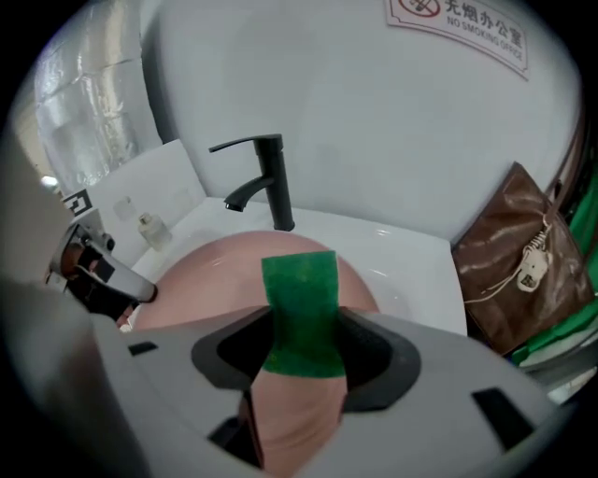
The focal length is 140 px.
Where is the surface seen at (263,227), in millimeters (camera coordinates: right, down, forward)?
(-94, -22, 316)

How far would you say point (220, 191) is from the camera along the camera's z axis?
430 mm

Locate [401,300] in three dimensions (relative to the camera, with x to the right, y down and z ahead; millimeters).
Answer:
(157, 102, 190)

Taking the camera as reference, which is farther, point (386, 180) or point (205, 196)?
point (205, 196)

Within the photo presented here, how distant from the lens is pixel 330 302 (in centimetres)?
9.9

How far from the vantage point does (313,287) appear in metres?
0.100

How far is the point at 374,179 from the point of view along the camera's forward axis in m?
0.247

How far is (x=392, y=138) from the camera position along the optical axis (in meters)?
0.186

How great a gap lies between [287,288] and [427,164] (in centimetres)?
29.4

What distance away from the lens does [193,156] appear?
37.2 centimetres

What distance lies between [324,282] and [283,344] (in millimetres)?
61

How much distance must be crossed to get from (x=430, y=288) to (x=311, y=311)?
0.748 ft

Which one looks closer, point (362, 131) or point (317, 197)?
point (362, 131)

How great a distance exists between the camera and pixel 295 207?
363mm

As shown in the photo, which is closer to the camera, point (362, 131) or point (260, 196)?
point (362, 131)

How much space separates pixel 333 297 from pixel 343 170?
0.811ft

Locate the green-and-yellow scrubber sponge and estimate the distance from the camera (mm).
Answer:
(301, 300), 99 mm

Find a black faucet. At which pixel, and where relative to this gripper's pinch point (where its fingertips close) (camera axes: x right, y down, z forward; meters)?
(269, 178), offset (-0.047, -0.144, 0.102)

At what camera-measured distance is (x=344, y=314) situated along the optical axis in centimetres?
9.1
